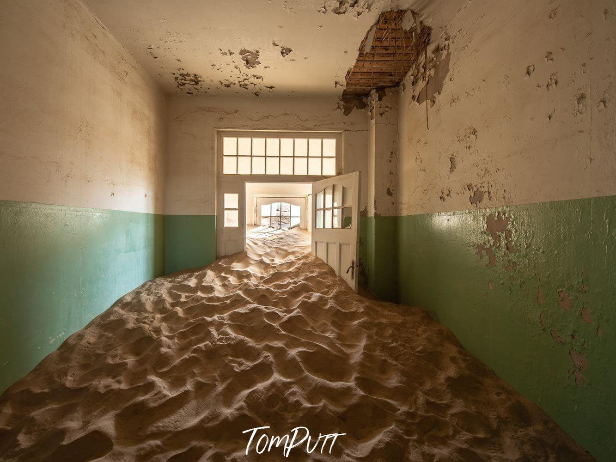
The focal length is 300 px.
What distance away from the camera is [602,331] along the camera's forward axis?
135 centimetres

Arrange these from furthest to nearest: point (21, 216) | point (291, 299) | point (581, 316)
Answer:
point (291, 299) > point (21, 216) > point (581, 316)

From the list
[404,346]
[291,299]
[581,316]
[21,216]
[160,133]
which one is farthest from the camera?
[160,133]

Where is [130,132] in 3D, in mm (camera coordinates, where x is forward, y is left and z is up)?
(3191, 1942, 1072)

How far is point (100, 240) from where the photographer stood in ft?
8.66

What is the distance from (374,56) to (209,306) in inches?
123

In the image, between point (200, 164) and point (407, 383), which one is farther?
point (200, 164)

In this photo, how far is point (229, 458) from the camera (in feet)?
4.26

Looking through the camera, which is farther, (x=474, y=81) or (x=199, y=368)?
(x=474, y=81)

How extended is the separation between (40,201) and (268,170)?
9.52 ft

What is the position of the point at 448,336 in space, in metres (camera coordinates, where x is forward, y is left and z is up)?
(2.53, -1.14, -0.86)

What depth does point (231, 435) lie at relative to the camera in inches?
56.3

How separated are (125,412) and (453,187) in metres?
2.79

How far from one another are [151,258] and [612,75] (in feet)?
13.9

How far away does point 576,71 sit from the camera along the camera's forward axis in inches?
58.2

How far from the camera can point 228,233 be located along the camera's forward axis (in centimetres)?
439

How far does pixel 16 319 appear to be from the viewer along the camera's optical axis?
1.73m

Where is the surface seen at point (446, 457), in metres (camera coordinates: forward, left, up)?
(1.37, -0.62, -1.01)

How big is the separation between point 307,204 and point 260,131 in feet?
14.1

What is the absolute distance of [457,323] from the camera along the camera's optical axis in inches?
98.4

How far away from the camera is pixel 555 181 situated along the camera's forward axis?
160cm

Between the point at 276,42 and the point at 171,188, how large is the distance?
243 cm
